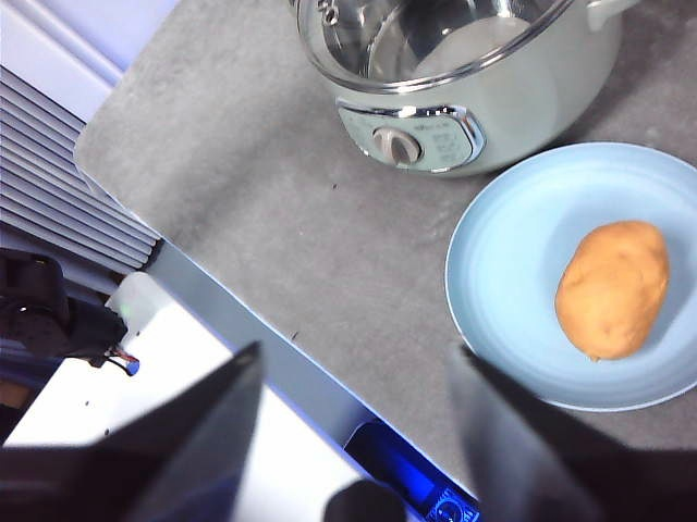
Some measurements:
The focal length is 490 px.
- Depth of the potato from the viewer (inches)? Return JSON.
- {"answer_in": 12.0}
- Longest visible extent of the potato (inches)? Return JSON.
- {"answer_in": 3.7}
